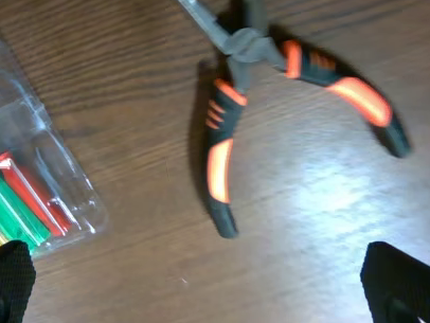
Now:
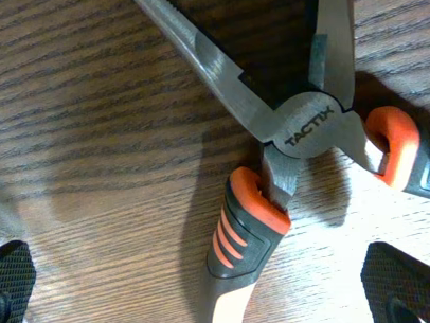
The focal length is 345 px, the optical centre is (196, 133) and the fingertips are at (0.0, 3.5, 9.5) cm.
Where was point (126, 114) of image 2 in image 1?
[158, 52]
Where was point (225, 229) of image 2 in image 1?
[212, 108]
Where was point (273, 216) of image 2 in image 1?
[237, 94]
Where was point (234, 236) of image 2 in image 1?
[217, 109]
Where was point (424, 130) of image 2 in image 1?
[304, 48]
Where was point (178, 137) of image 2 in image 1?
[185, 64]
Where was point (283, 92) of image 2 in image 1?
[235, 30]
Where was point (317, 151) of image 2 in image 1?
[254, 58]
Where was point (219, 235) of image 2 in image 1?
[209, 114]
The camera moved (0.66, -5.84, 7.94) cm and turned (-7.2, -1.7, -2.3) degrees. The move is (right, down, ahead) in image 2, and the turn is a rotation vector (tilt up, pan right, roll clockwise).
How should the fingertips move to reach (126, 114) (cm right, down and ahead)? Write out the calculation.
In image 1: (158, 52)
Lens distortion: small
Corrected for the turn = (158, 52) rotated by (7.2, 1.7, 2.3) degrees = (171, 4)
Parallax in y = 4 - 114 = -110 px
Pixels from centre = 4 - 133 = -129 px
Depth = (focal length * move down - pixels from centre * move ahead) / parallax = (345 * (-5.84) - (-129) * 7.94) / (-110) = (-2014.8 - (-1024.26)) / (-110) = -990.54 / (-110) = 9.0 cm
Right of the camera = (x - centre x) * depth / focal length = (126 - 196) * 9.0 / 345 = -1.8 cm
Down from the camera = (y - centre y) * depth / focal length = (114 - 133) * 9.0 / 345 = -0.5 cm
From the fingertips = (right, down, depth) - fingertips = (-1.8, -0.5, 9.0) - (0.0, 3.5, 9.5) = (-1.8, -4.0, -0.5) cm
Would the fingertips close on that exact spot? no
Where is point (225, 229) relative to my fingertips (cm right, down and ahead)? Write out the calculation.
In image 1: (212, 108)
Lens distortion: small
Corrected for the turn = (212, 108) rotated by (7.2, 1.7, 2.3) degrees = (225, 65)
Parallax in y = 65 - 229 = -164 px
Pixels from centre = 65 - 133 = -68 px
Depth = (focal length * move down - pixels from centre * move ahead) / parallax = (345 * (-5.84) - (-68) * 7.94) / (-164) = (-2014.8 - (-539.92)) / (-164) = -1474.88 / (-164) = 9.0 cm
Right of the camera = (x - centre x) * depth / focal length = (225 - 196) * 9.0 / 345 = 0.8 cm
Down from the camera = (y - centre y) * depth / focal length = (229 - 133) * 9.0 / 345 = 2.5 cm
From the fingertips = (right, down, depth) - fingertips = (0.8, 2.5, 9.0) - (0.0, 3.5, 9.5) = (0.8, -1.0, -0.5) cm
Would the fingertips close on that exact spot? maybe
